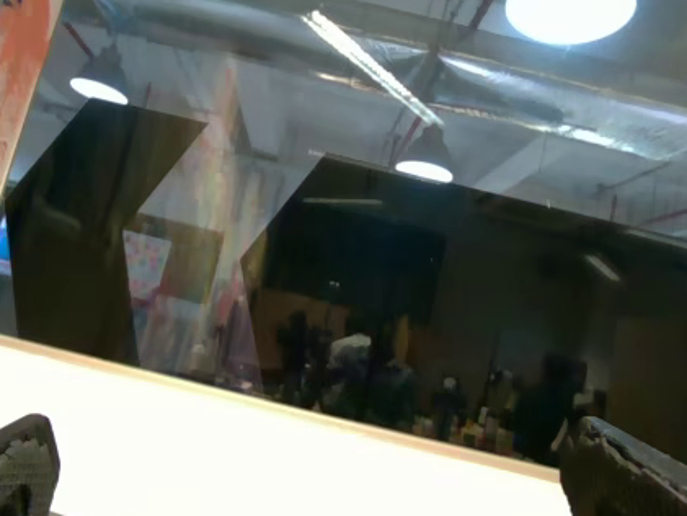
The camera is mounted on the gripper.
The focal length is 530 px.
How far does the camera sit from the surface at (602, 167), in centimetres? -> 95.6 cm.
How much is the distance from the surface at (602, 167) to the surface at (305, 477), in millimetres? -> 727 mm.
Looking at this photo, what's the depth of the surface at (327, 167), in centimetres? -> 90.7 cm.
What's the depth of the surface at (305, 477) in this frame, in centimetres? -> 80.8 cm.
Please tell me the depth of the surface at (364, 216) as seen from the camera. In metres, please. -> 0.907 m.
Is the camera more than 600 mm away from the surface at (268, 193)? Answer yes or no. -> Yes.
